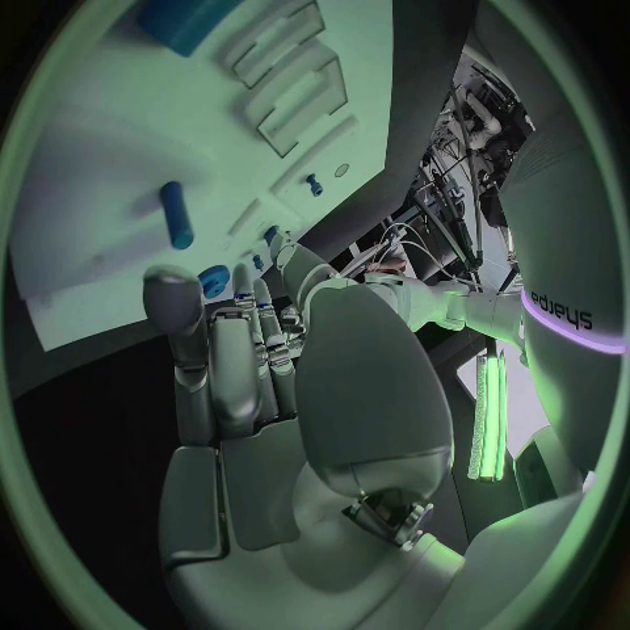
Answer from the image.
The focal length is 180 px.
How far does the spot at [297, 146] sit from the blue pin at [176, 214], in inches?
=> roughly 4.8 inches
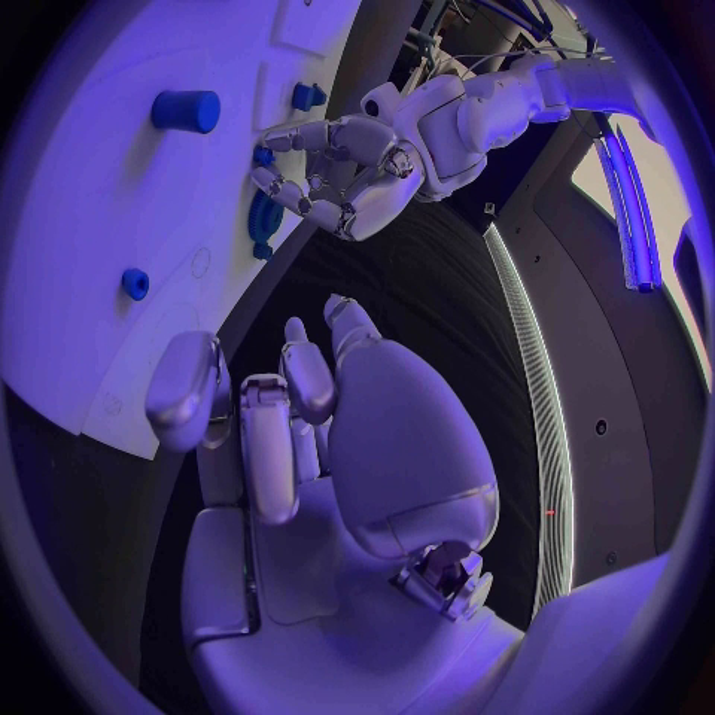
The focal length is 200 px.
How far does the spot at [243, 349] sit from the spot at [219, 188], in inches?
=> roughly 9.0 inches
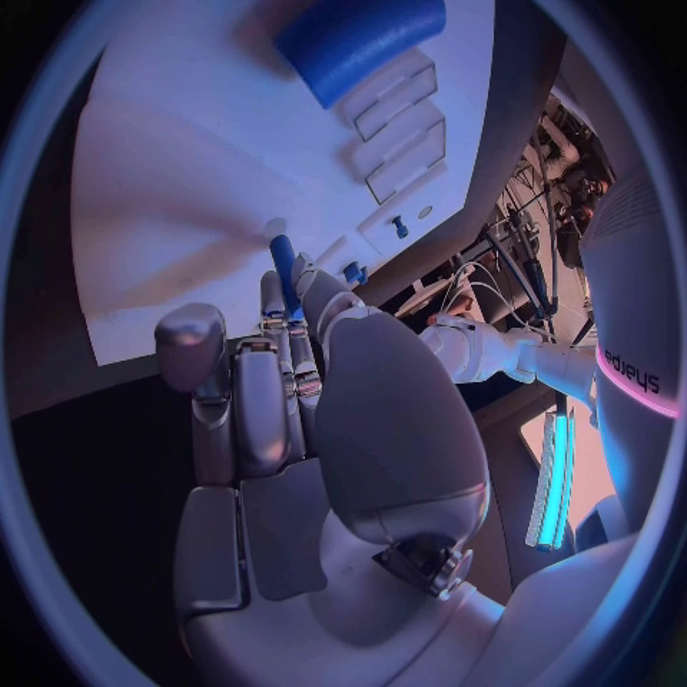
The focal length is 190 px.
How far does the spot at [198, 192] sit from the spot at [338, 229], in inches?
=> roughly 5.4 inches
